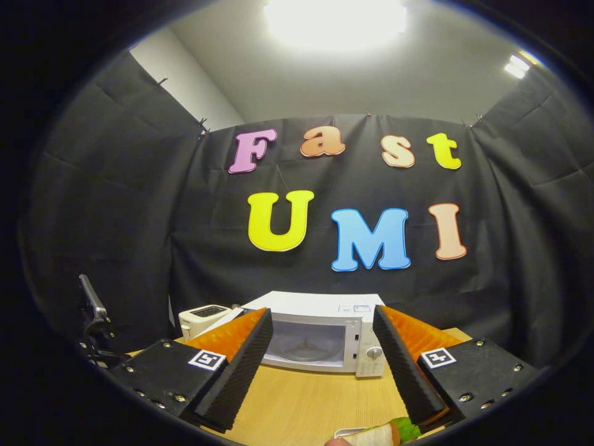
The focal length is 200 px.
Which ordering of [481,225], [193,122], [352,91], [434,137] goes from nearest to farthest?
1. [481,225]
2. [434,137]
3. [193,122]
4. [352,91]

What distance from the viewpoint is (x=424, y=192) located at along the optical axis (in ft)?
2.63

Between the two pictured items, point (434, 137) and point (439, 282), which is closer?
point (439, 282)

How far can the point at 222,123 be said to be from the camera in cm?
218.9

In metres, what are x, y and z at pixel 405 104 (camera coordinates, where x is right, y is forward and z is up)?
(1.260, 1.765, 1.673)

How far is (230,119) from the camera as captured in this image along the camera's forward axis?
2311 mm

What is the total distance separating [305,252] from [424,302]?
0.59 meters

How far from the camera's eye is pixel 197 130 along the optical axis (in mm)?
1209

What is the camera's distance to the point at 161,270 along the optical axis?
96.1cm

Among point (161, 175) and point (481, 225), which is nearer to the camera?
point (481, 225)

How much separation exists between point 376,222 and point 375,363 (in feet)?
2.09

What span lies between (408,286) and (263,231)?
706 mm

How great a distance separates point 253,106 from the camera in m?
2.29

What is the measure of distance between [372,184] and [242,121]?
8.317 ft

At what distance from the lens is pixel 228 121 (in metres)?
2.29

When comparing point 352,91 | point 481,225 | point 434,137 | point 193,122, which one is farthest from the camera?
point 352,91

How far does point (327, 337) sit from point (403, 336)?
1.610ft

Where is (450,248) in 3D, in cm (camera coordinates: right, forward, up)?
(68.1, 69.4, -12.6)

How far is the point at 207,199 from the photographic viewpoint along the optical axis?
1.04 meters

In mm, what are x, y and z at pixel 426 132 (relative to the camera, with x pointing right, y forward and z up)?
(759, 900, 635)

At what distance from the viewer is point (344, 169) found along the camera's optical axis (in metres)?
0.92

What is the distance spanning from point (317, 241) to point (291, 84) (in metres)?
2.24
